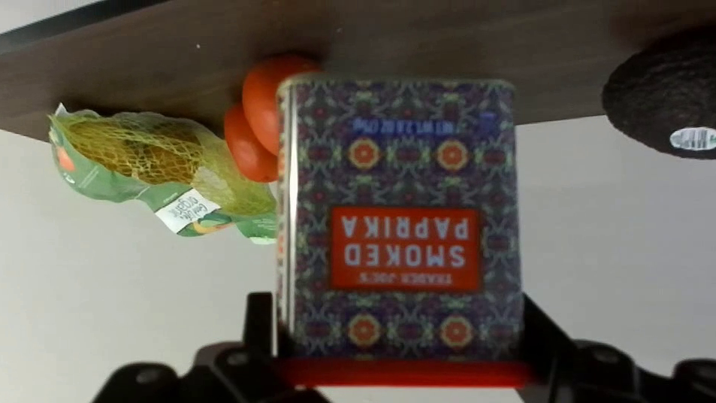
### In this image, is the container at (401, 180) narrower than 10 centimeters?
Yes.

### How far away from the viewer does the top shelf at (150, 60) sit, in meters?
0.336 meters.

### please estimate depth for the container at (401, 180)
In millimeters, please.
139 millimeters.

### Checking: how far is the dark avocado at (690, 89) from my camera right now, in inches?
11.2 inches.

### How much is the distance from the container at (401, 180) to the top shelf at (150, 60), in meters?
0.250 meters.

